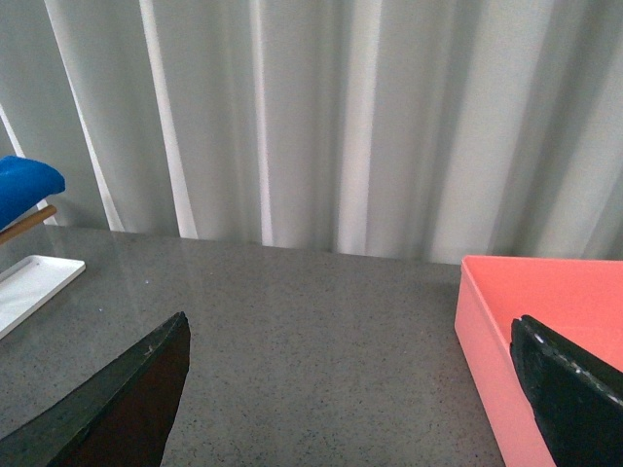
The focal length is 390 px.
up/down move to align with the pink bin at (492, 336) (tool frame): down 20 cm
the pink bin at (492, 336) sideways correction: right 17 cm
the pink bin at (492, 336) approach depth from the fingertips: 20 cm
